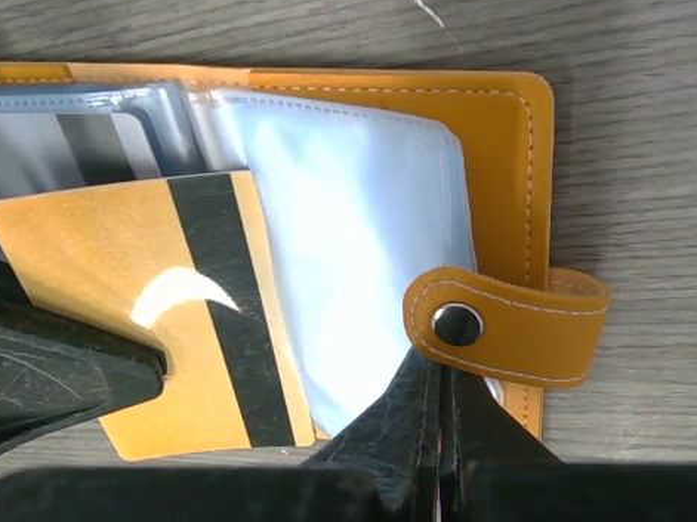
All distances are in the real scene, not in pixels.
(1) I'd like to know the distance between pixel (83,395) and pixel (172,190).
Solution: 2.2in
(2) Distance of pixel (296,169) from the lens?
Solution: 5.4in
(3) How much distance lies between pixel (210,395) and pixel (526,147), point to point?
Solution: 4.3in
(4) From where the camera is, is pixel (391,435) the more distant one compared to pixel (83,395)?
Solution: no
